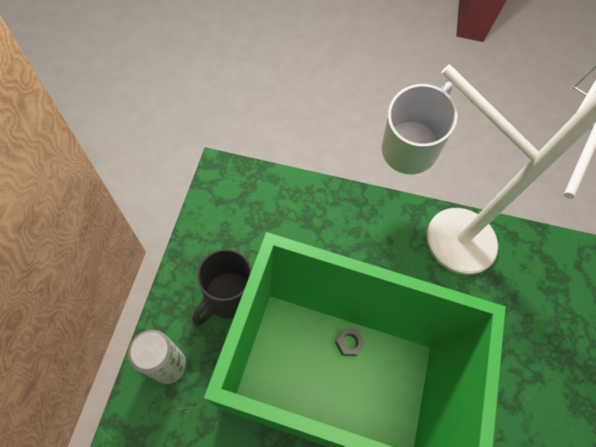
Q1. Give me the range from the camera to the mug at pixel <418, 125>. (in inches) Reply in plain English.
A1. That's 26.8 inches.

Q2. Guess how far the can at pixel <156, 357> is from the lens. (in inches) Reply in plain English.
A2. Estimated at 21.8 inches.

Q3. Please verify whether the lens is less than 60 inches from the nut at pixel <355, 337>. (yes/no)
A3. yes

Q4. As seen in the photo, which lies farther from the camera: the spot at <178, 435> or the spot at <237, 290>? Reply in plain English.
A4. The spot at <237, 290> is the farther one.

Q5. Where along the depth axis is the spot at <37, 108>, counting from the camera in inches? Reply in plain English.
A5. I'd say 31.9 inches.

